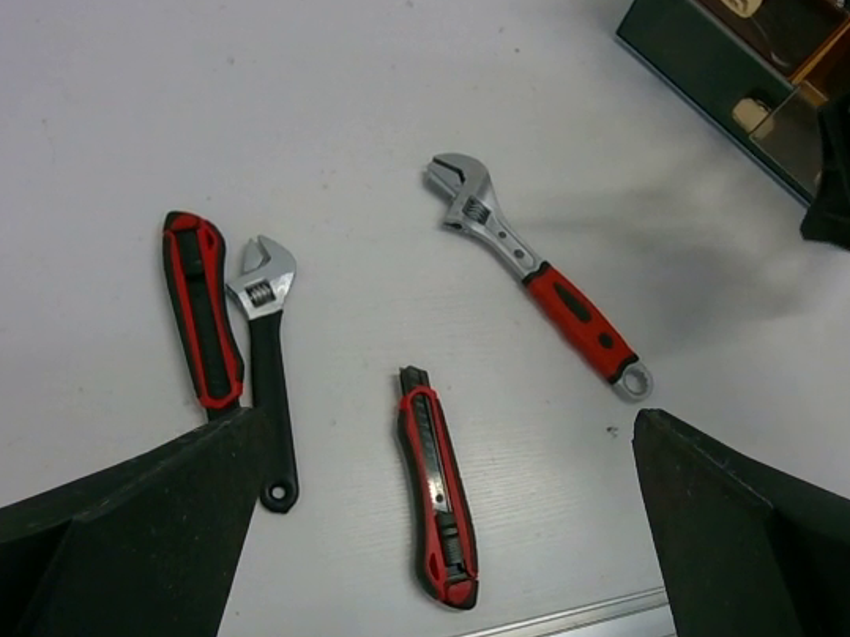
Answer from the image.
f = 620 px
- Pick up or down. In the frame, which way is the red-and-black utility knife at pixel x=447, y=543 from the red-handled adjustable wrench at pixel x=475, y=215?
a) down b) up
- a
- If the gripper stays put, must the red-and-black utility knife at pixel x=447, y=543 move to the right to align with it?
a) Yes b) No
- a
